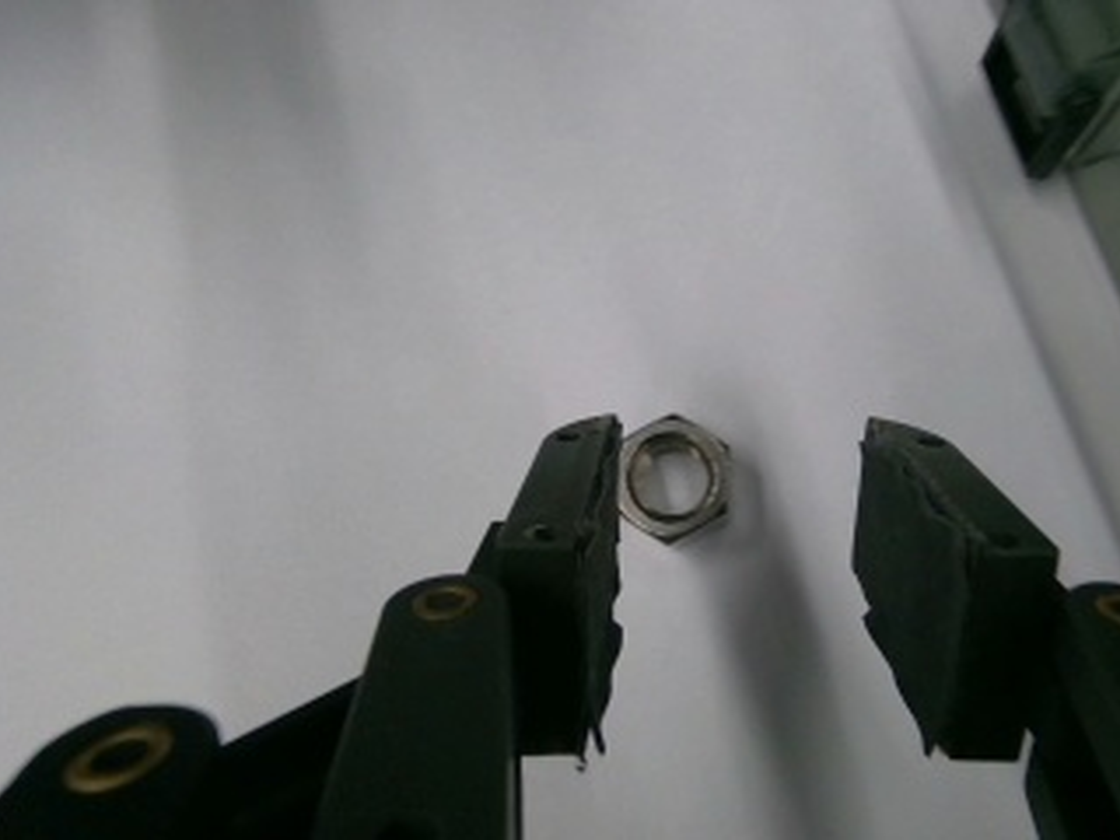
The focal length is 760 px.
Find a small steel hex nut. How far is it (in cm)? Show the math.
Pixel: (673, 435)
Edges: (675, 414), (675, 540)
Span in the image = 540 − 414 = 126 px
Physical span ≈ 2.2 cm
Depth = focal length × physical span ÷ span in the image = 760 × 2.2 ÷ 126 = 13.3 cm
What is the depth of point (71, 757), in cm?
5.2
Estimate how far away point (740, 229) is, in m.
0.15
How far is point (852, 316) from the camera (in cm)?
14.7
